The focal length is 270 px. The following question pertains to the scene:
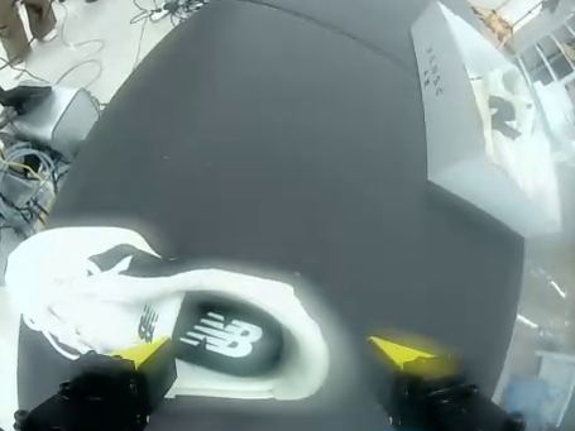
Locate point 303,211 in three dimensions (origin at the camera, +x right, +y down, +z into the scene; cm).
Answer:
(1.6, -0.4, 26.5)

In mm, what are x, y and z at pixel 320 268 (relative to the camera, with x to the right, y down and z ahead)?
(32, 51, 256)

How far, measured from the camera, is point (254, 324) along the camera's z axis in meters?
0.192

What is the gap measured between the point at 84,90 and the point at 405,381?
3.635 feet

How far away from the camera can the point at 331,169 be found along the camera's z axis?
28.4 cm

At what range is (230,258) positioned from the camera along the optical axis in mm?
239

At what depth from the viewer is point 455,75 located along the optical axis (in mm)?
281

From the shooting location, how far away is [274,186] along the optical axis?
264 millimetres

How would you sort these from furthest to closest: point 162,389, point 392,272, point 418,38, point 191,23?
point 418,38, point 191,23, point 392,272, point 162,389

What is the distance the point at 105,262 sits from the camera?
15.3 cm

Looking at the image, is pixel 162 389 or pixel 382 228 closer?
pixel 162 389

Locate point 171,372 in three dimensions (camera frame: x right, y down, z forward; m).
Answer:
(-0.049, 0.066, 0.091)

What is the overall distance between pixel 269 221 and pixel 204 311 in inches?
4.15

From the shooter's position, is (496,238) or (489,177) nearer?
(489,177)

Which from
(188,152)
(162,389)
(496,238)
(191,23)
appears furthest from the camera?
(496,238)

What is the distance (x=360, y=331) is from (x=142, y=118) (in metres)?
0.329

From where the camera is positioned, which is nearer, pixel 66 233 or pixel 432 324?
pixel 66 233

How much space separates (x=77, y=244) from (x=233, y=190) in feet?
0.496

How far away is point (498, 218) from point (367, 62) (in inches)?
12.67

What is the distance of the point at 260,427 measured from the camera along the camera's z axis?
206 mm

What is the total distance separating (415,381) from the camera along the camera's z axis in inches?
2.47

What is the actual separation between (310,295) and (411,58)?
43.4cm

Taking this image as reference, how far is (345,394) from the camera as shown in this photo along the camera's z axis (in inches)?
9.17
